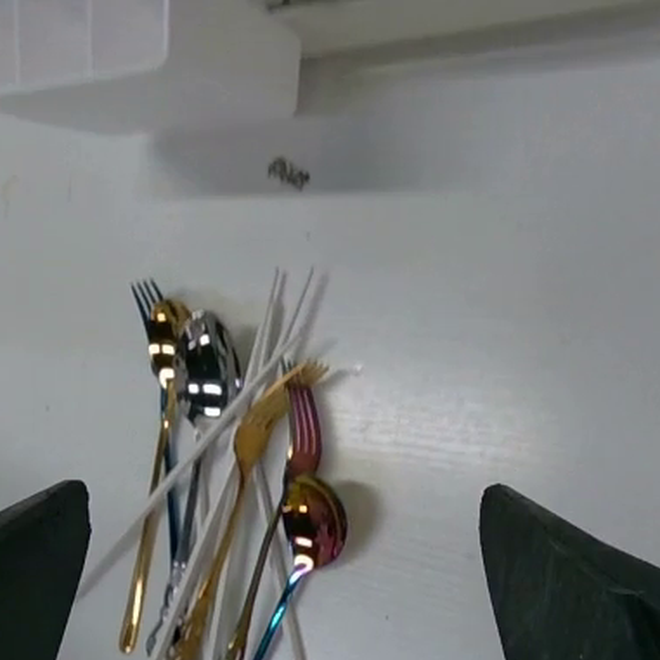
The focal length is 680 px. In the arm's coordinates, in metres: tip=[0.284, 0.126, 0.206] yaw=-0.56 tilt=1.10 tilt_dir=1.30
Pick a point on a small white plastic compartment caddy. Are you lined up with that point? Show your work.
Small white plastic compartment caddy: pixel (87, 64)
Going straight down, the gripper lands at: (495, 508)
Error right in the picture ≈ -0.130 m
Error up in the picture ≈ 0.183 m
Picture right, in the arm's axes = (cos(yaw), sin(yaw)) = (cos(-0.56), sin(-0.56)) = (0.847, -0.531)
Picture up, in the arm's axes = (-sin(yaw), cos(yaw)) = (0.531, 0.847)
Move = error right · picture right + error up · picture up = -0.130 · (0.847, -0.531) + 0.183 · (0.531, 0.847) = (-0.013, 0.224) m
Target = tip + move = (0.284, 0.126) + (-0.013, 0.224) = (0.271, 0.350) m
Distance to move = √((-0.013)² + 0.224²) = 0.224 m
Lined up (within 0.02 m)? 0.224 ≥ 0.02, so no
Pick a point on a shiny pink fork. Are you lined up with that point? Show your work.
Shiny pink fork: pixel (305, 437)
Going straight down, the gripper lands at: (495, 508)
Error right in the picture ≈ -0.092 m
Error up in the picture ≈ 0.036 m
Picture right, in the arm's axes = (cos(yaw), sin(yaw)) = (cos(-0.56), sin(-0.56)) = (0.847, -0.531)
Picture up, in the arm's axes = (-sin(yaw), cos(yaw)) = (0.531, 0.847)
Move = error right · picture right + error up · picture up = -0.092 · (0.847, -0.531) + 0.036 · (0.531, 0.847) = (-0.059, 0.079) m
Target = tip + move = (0.284, 0.126) + (-0.059, 0.079) = (0.225, 0.205) m
Distance to move = √((-0.059)² + 0.079²) = 0.099 m
Lined up (within 0.02 m)? 0.099 ≥ 0.02, so no
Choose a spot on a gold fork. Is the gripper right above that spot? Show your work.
Gold fork: pixel (267, 411)
Going straight down, the gripper lands at: (495, 508)
Error right in the picture ≈ -0.116 m
Error up in the picture ≈ 0.051 m
Picture right, in the arm's axes = (cos(yaw), sin(yaw)) = (cos(-0.56), sin(-0.56)) = (0.847, -0.531)
Picture up, in the arm's axes = (-sin(yaw), cos(yaw)) = (0.531, 0.847)
Move = error right · picture right + error up · picture up = -0.116 · (0.847, -0.531) + 0.051 · (0.531, 0.847) = (-0.071, 0.105) m
Target = tip + move = (0.284, 0.126) + (-0.071, 0.105) = (0.213, 0.231) m
Distance to move = √((-0.071)² + 0.105²) = 0.127 m
Lined up (within 0.02 m)? 0.127 ≥ 0.02, so no
